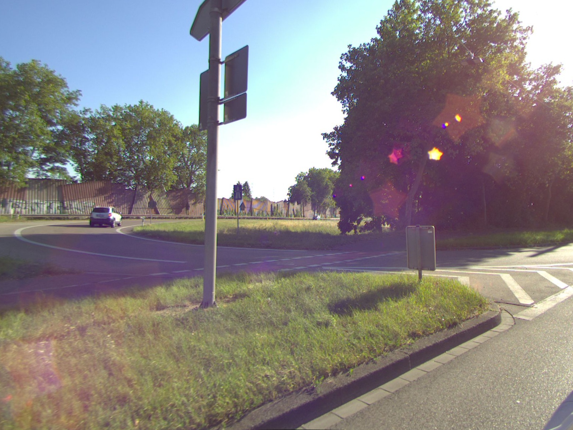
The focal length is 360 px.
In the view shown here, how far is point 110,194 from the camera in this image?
164 ft

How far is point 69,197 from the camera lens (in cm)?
4484

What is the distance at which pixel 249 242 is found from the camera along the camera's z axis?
1815cm

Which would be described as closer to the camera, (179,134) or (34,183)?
(34,183)

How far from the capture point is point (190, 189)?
219 feet

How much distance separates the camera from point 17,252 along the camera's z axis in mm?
12560

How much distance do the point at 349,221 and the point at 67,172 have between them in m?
34.1

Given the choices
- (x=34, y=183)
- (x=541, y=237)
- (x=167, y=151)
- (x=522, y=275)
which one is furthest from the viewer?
(x=167, y=151)

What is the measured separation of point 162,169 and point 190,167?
8.38m

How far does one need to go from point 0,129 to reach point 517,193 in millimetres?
51867

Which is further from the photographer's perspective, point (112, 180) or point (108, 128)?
point (112, 180)

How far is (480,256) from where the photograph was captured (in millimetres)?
12522

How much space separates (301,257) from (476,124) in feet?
57.3

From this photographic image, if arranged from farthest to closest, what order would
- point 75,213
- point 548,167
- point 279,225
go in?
point 279,225, point 75,213, point 548,167

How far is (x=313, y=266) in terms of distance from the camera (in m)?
10.1

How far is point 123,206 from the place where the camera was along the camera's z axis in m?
52.3

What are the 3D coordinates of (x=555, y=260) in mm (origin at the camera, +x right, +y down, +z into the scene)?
(8856, 1438, 11369)

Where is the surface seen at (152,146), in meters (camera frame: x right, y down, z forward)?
(-21.35, -10.57, 57.53)

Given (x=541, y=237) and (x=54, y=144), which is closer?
(x=541, y=237)

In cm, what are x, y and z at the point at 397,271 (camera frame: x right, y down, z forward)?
(291, 142, 922)

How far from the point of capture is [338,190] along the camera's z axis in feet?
119

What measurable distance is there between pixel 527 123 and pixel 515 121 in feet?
22.7

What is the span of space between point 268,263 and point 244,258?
1.77 meters
